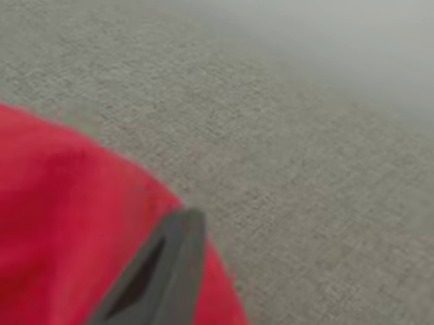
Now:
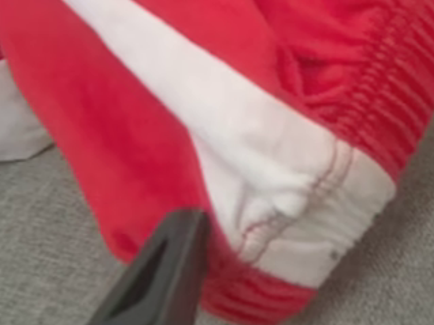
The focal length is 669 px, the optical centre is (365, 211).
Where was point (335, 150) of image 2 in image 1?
out of view
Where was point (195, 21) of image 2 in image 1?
out of view
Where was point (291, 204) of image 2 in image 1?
out of view
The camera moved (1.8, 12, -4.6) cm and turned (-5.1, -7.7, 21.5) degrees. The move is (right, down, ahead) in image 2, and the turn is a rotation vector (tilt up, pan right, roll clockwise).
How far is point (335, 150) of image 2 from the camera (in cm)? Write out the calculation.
In image 1: out of view, so can't triangulate
Depth ≈ 10.1 cm
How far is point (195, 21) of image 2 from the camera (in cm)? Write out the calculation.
In image 1: out of view, so can't triangulate
Depth ≈ 10.4 cm
